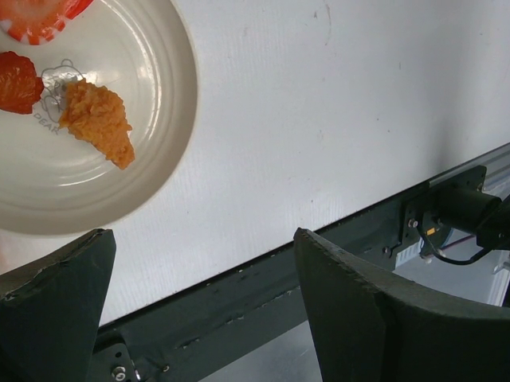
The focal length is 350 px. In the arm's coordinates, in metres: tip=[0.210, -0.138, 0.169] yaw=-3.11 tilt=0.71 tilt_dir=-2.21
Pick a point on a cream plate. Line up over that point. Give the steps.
Cream plate: pixel (3, 169)
Spot straight below the gripper: (121, 168)
Offset right in the image ≈ -0.078 m
Offset up in the image ≈ 0.005 m
Image right, in the arm's axes = (cos(yaw), sin(yaw)) = (cos(-3.11), sin(-3.11)) = (-1.000, -0.032)
Image up, in the arm's axes = (-sin(yaw), cos(yaw)) = (0.032, -1.000)
Move = offset right × image right + offset up × image up = -0.078 × (-1.000, -0.032) + 0.005 × (0.032, -1.000) = (0.078, -0.003) m
New position = tip + move = (0.210, -0.138) + (0.078, -0.003) = (0.288, -0.141) m
Distance to move = √(0.078² + (-0.003)²) = 0.078 m
Lined up before the move (within 0.02 m)? 0.078 ≥ 0.02, so no
